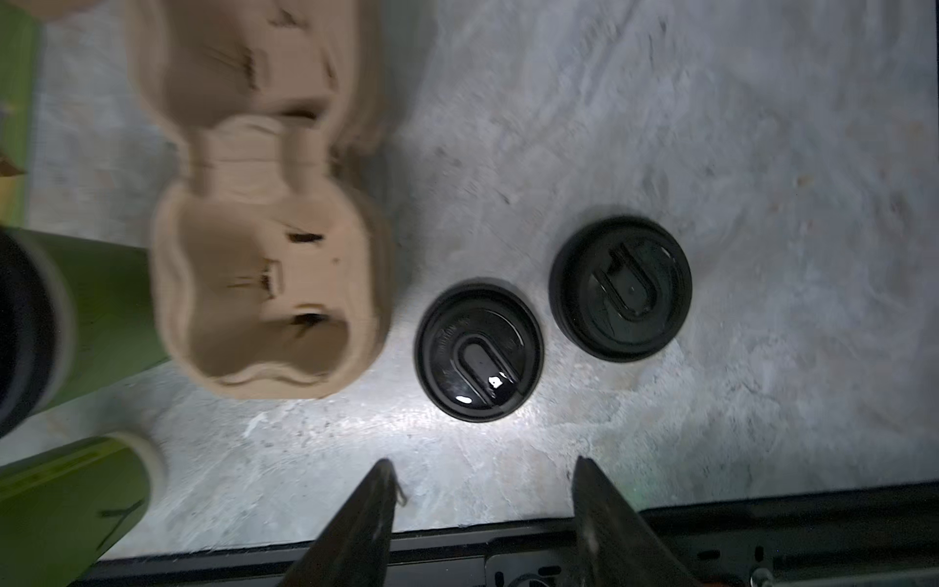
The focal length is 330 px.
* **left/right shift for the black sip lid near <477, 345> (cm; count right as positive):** -0.1
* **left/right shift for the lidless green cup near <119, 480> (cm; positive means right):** -22.3
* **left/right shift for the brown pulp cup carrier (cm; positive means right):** -12.4
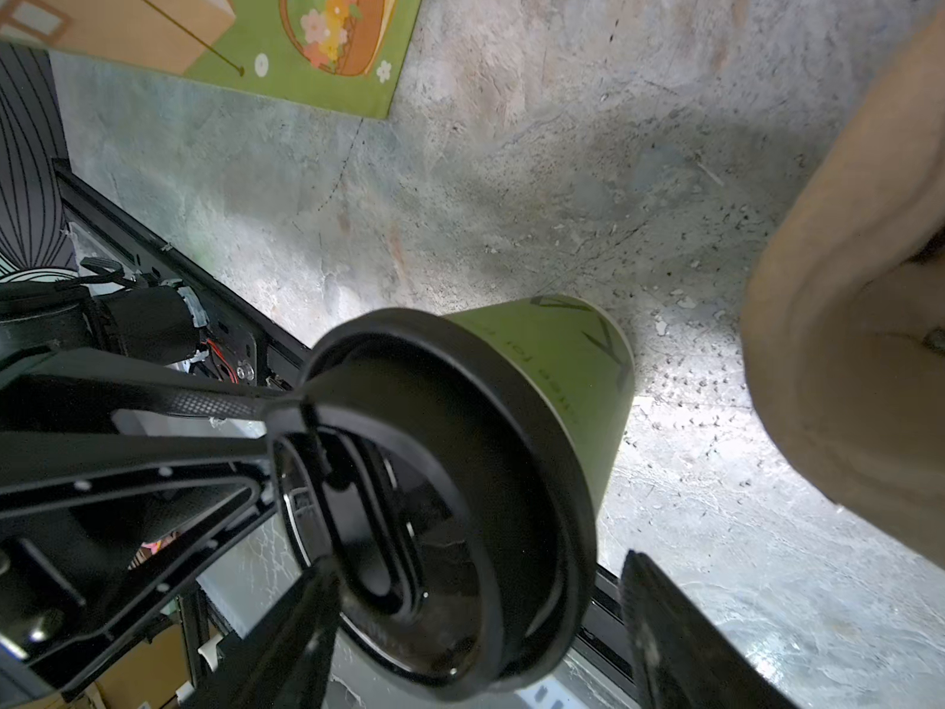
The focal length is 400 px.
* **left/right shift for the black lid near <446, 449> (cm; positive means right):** -0.5
